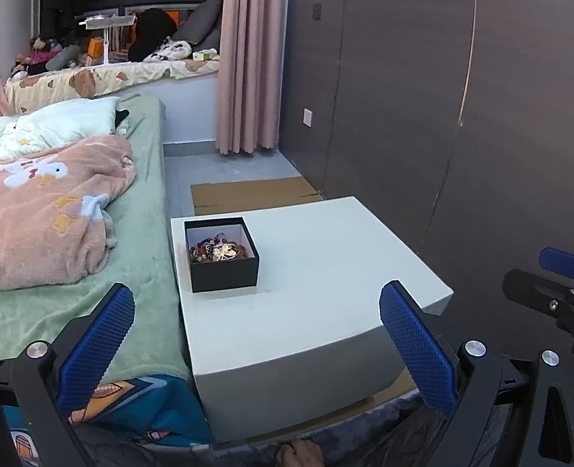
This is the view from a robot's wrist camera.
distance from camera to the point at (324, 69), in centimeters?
145.3 centimeters
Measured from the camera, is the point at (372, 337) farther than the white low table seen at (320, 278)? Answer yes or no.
No
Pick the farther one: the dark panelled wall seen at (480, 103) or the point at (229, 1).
The point at (229, 1)
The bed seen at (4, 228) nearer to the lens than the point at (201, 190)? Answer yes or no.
Yes
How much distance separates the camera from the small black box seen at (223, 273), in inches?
18.2 inches
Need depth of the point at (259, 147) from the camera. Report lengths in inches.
86.7 inches
